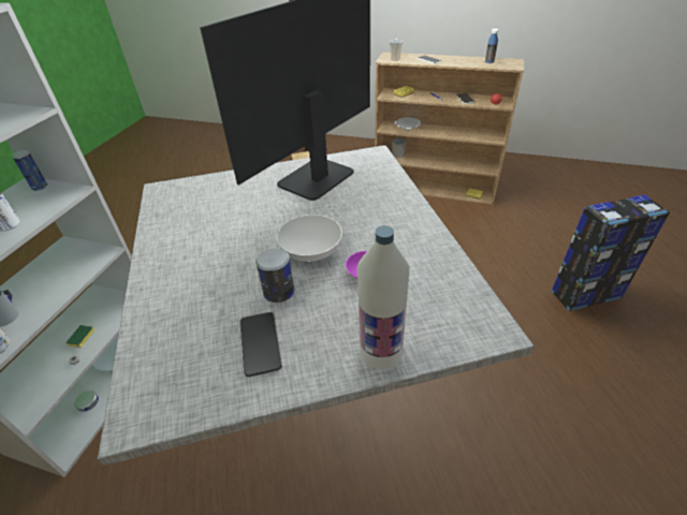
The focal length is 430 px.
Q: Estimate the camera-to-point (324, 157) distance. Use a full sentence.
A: Relative to the camera, point (324, 157) sits at a depth of 134 centimeters.
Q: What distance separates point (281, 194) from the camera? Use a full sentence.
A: From the viewpoint of this photo, point (281, 194) is 134 centimeters away.
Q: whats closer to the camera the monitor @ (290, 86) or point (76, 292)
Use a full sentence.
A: The monitor @ (290, 86) and point (76, 292) differ in depth, and the closer of them is the monitor @ (290, 86).
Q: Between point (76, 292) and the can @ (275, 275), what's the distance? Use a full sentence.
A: The straight-line distance between point (76, 292) and the can @ (275, 275) is 100 centimeters.
